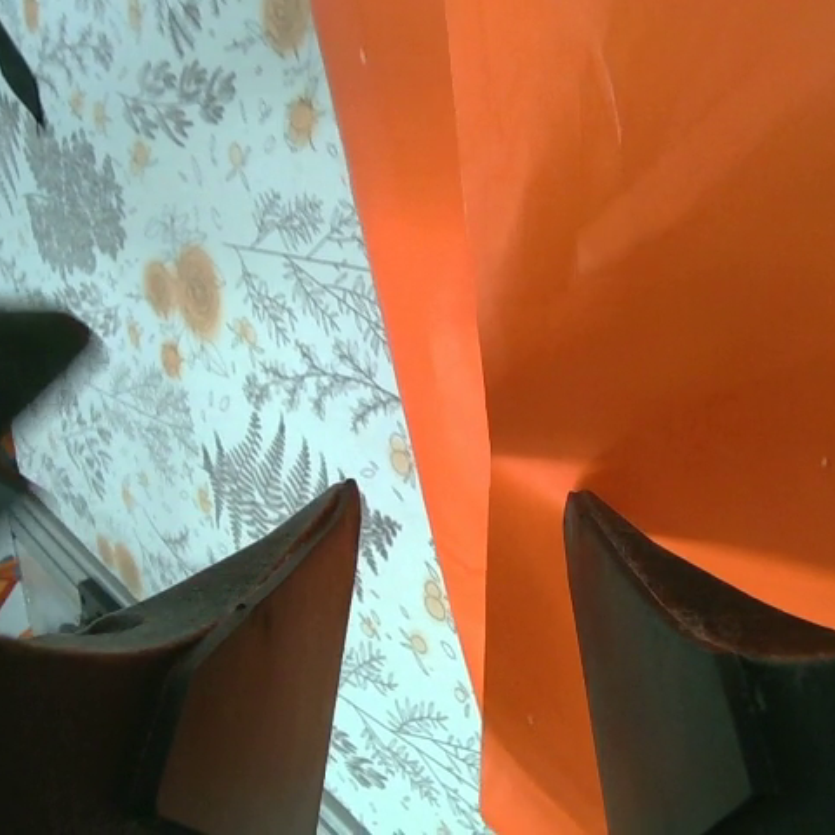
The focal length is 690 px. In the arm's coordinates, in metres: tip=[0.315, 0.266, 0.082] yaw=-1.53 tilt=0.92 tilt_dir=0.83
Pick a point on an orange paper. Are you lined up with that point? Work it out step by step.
Orange paper: pixel (694, 251)
Going straight down, the gripper lands at: (538, 469)
Error right in the picture ~ 0.035 m
Error up in the picture ~ 0.054 m
Picture right, in the arm's axes = (cos(yaw), sin(yaw)) = (cos(-1.53), sin(-1.53)) = (0.041, -0.999)
Picture up, in the arm's axes = (-sin(yaw), cos(yaw)) = (0.999, 0.041)
Move = error right * picture right + error up * picture up = 0.035 * (0.041, -0.999) + 0.054 * (0.999, 0.041) = (0.055, -0.033) m
Goal = tip + move = (0.315, 0.266) + (0.055, -0.033) = (0.370, 0.233) m
Distance to move = sqrt(0.055**2 + (-0.033)**2) = 0.064 m
Lined up (within 0.02 m)? 0.064 >= 0.02, so no
